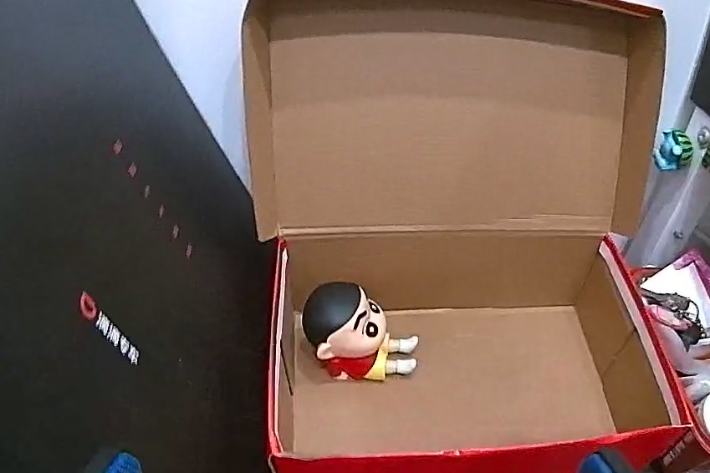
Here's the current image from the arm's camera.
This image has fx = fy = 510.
To reach the cardboard box at column 449, row 144, does the small cartoon figurine need to go left or right, judging by the image?
right
Is the small cartoon figurine wider than what fits between fingers that open to 46 mm?
yes
